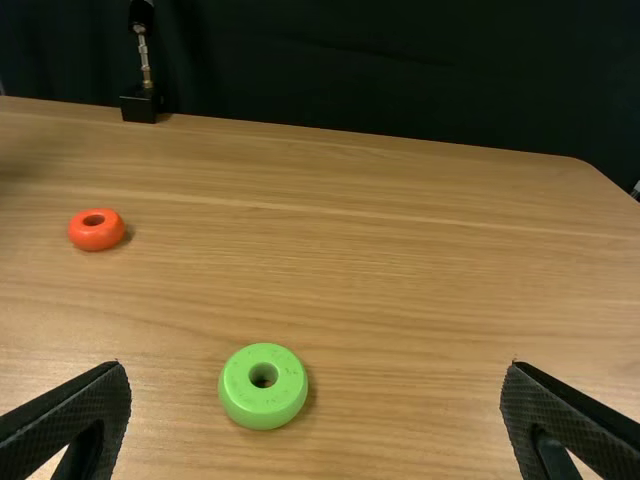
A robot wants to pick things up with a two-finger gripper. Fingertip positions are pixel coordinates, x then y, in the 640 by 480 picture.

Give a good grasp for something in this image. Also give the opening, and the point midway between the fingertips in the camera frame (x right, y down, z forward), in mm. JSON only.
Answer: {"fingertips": [[56, 244], [137, 227]], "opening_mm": 64, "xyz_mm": [-187, -5, 336]}

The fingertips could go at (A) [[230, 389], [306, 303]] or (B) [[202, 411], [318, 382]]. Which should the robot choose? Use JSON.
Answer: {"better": "B", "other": "finger_hits_object"}

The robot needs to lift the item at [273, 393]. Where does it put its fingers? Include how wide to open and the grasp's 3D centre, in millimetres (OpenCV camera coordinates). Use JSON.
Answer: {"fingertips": [[201, 391], [323, 394]], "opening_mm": 74, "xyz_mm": [-31, 93, 237]}

